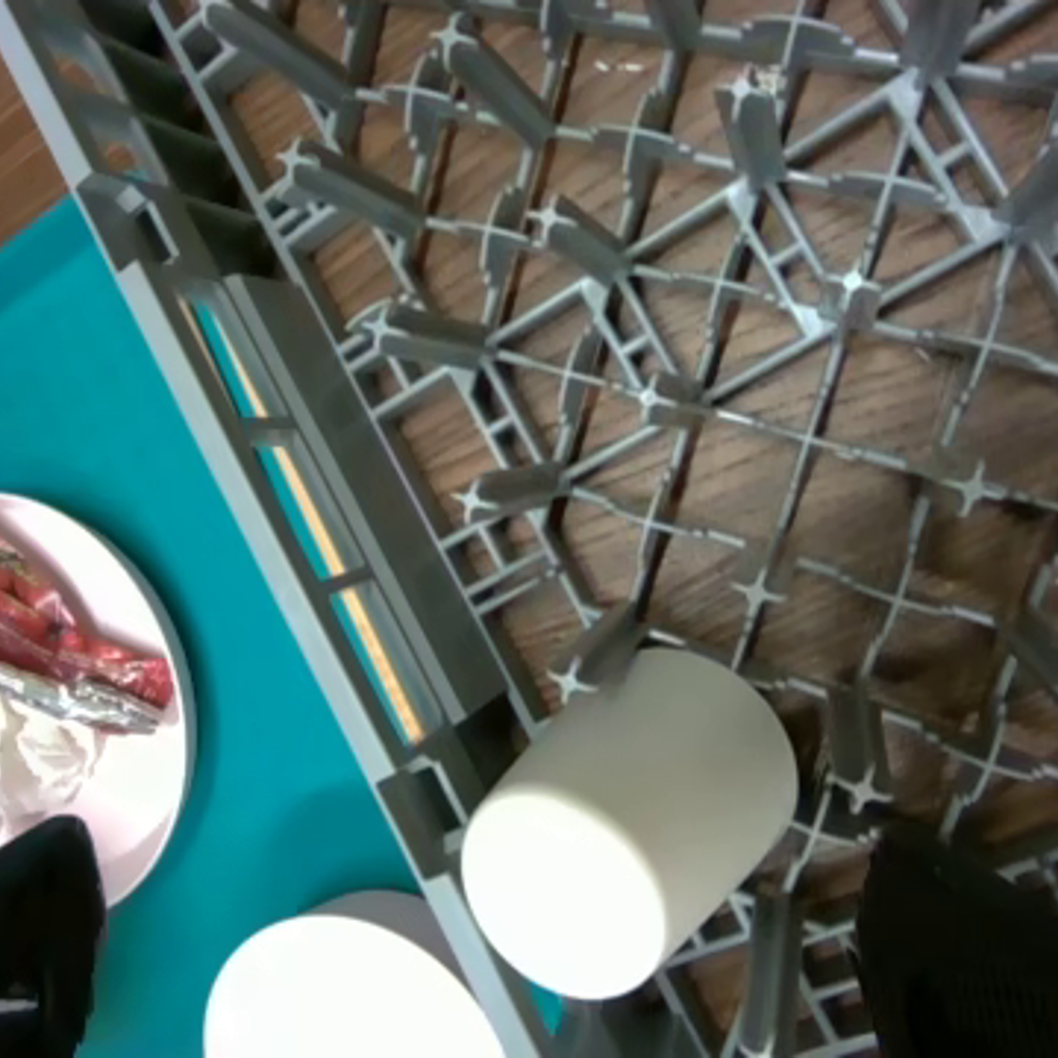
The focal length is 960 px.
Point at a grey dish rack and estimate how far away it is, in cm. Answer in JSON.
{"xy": [956, 324], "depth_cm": 28.0}
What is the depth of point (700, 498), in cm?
31.3
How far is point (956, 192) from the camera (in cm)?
27.1
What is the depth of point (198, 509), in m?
0.383
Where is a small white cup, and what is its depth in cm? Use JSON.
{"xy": [633, 824], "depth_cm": 22.5}
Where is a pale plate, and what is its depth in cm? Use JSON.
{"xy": [104, 780], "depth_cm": 40.7}
